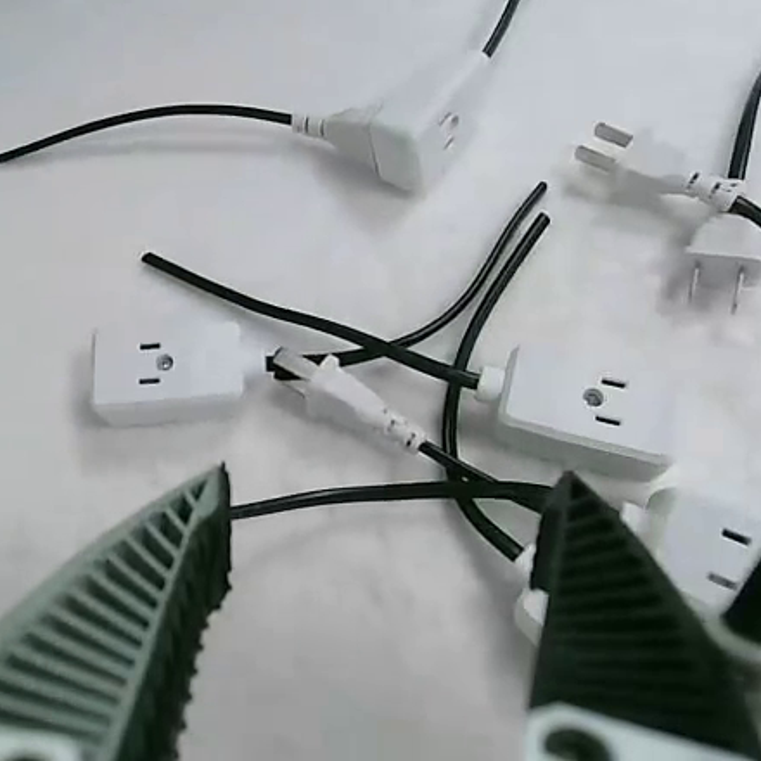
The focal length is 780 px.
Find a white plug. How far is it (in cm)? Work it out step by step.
Position in the image: (409, 134)
Opposite edges: (390, 91), (428, 185)
Apparent span = √((428 − 390)² + (185 − 91)²) = 101 px
Real span ≈ 3.6 cm
Depth = focal length × real span / apparent span = 780 × 3.6 / 101 = 27.8 cm
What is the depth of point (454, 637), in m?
0.218
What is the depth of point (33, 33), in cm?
36.0
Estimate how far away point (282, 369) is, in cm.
24.5
